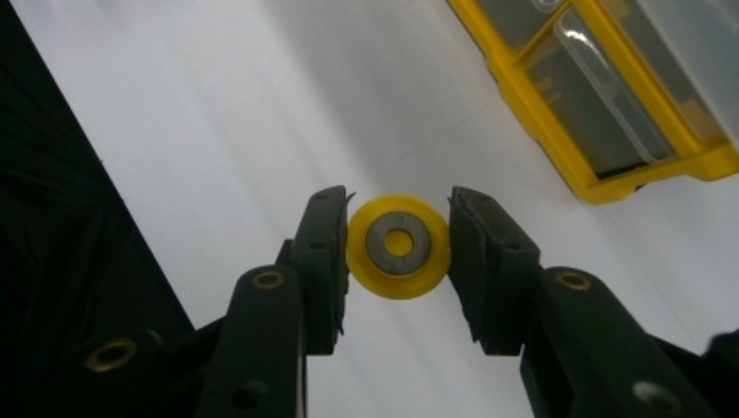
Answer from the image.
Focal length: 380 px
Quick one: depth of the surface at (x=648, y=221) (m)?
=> 0.340 m
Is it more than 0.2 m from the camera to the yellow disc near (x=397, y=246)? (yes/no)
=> no
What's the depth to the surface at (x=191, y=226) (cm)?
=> 31.0 cm
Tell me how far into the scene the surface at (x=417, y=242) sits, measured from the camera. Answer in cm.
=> 8.9 cm
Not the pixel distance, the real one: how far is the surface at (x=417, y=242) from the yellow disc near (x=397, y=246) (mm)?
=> 5 mm
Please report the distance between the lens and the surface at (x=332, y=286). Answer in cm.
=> 7.8 cm
